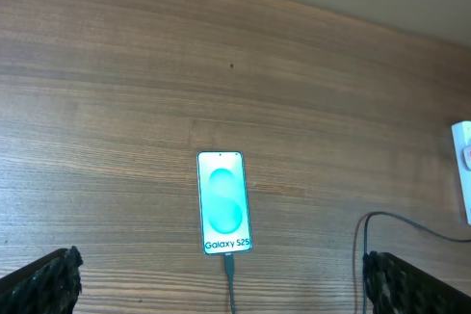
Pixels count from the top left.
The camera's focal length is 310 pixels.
(1) Compute the real length of the phone. (Unit: centimeters)
Solution: The overall length of the phone works out to 14.5 centimetres.
(2) Quick check: the phone wider than 10 centimetres?
Solution: Nope
(3) What's the depth to the phone (centimeters)?
Solution: The camera sees the phone at a depth of 45.0 centimetres.
